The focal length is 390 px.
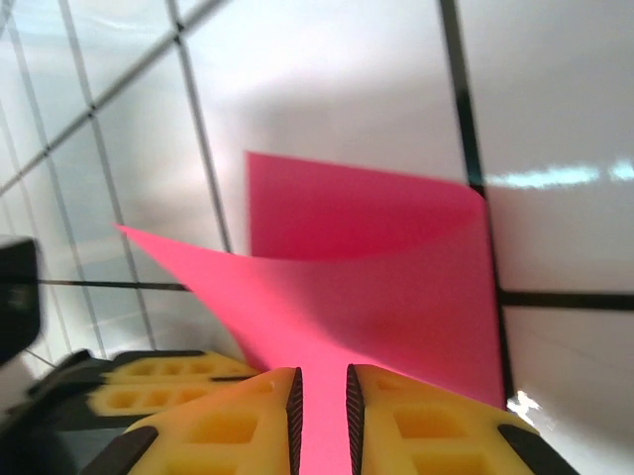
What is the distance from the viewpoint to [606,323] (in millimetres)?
76

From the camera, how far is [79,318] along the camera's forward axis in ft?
1.058

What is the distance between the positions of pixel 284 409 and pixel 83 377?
120 mm

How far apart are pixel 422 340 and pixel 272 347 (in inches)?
2.59

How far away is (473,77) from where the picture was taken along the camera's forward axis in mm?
82

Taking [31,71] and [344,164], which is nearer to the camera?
[344,164]

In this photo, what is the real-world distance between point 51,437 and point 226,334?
2.75 inches

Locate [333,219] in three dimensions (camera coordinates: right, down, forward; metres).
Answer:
(0.005, -0.007, 0.116)

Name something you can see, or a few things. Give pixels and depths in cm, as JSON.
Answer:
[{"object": "curled paper", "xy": [376, 287], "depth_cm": 11.0}]

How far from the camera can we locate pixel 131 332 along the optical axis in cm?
25.1

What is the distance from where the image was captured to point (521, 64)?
0.248 feet

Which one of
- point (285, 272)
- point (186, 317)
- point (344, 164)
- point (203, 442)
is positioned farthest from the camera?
point (186, 317)

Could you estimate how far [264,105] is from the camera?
4.90 inches

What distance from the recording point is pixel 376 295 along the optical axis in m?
0.110

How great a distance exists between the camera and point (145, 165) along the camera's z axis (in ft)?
0.613

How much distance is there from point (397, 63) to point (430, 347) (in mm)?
72

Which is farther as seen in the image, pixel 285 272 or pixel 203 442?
pixel 285 272

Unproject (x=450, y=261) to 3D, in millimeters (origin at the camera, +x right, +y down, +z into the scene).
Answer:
(32, 5, 94)
